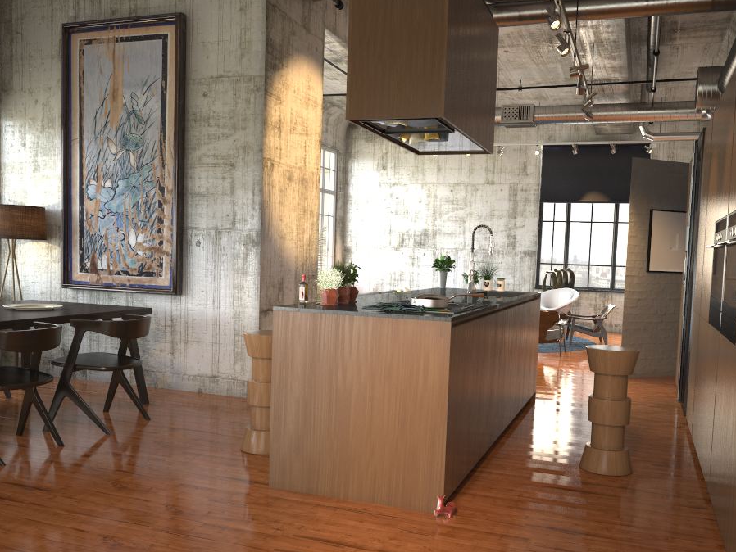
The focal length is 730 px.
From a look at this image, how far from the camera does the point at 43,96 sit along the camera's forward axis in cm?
896

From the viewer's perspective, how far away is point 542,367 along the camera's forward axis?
1108cm

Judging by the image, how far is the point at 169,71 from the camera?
27.1 feet

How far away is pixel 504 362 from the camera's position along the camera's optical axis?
21.1 feet

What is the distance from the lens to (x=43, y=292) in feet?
29.6

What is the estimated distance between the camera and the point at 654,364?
10.5m

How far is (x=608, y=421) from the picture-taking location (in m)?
5.53

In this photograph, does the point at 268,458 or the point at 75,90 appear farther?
the point at 75,90

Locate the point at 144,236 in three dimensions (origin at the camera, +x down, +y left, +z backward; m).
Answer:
(-0.45, 2.56, -8.40)

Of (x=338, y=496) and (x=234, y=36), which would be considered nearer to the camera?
(x=338, y=496)

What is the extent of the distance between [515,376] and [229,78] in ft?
14.5

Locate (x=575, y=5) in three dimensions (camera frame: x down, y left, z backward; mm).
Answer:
(-2887, -2218, -7853)

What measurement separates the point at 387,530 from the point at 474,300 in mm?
2617

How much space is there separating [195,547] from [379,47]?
3216 mm

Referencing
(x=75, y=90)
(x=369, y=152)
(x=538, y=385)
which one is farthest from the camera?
(x=369, y=152)

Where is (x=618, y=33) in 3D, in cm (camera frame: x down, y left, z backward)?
(-320, -331, -971)

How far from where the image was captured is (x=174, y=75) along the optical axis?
812 centimetres

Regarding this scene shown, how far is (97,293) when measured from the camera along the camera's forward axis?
28.6ft

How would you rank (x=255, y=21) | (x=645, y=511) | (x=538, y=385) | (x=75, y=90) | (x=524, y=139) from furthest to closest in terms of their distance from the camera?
(x=524, y=139) → (x=538, y=385) → (x=75, y=90) → (x=255, y=21) → (x=645, y=511)

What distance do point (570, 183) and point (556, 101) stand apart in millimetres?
2070

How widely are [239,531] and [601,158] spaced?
15151 mm

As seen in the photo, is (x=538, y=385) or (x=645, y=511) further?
(x=538, y=385)

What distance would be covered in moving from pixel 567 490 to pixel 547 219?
44.1 ft
